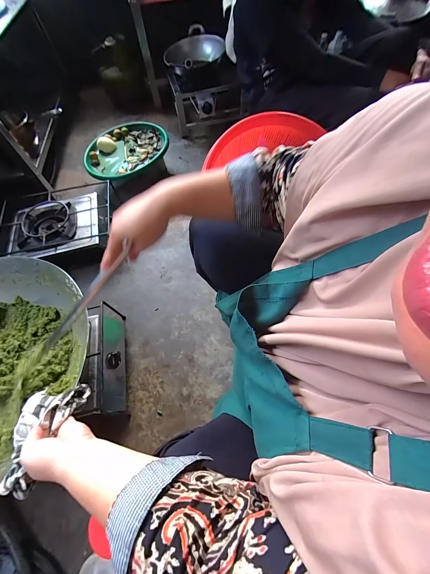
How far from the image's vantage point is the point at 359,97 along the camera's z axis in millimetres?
792

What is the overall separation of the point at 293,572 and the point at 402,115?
331 millimetres

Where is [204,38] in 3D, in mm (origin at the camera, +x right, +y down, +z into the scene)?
(-51, -1239, 1218)

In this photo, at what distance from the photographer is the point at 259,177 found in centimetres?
36.4

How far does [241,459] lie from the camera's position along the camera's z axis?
35.5 cm

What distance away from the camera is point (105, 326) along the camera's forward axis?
3.410ft

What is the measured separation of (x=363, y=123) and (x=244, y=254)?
38.7 centimetres

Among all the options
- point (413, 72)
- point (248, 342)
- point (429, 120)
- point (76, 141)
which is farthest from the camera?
point (76, 141)

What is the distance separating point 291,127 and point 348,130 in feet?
2.14

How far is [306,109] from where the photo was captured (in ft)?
2.66

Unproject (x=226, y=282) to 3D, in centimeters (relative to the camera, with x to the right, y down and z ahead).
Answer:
(3.0, -1.2, 63.2)

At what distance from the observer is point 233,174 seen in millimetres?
366

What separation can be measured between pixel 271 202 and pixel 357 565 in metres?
0.38

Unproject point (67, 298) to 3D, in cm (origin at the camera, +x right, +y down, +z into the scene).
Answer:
(-39.4, 3.0, 65.0)

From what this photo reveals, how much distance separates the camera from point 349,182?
0.20 m

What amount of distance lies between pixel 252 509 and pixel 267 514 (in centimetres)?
2.2

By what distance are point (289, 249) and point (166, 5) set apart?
1.98 metres

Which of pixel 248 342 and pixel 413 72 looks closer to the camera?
pixel 248 342

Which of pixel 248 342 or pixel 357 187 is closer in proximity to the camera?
pixel 357 187

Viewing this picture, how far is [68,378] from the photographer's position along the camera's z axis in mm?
574

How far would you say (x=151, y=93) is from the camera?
1.48 meters

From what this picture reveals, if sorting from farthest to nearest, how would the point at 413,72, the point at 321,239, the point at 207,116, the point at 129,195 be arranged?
the point at 207,116 > the point at 129,195 > the point at 413,72 > the point at 321,239

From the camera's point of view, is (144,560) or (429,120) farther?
(144,560)
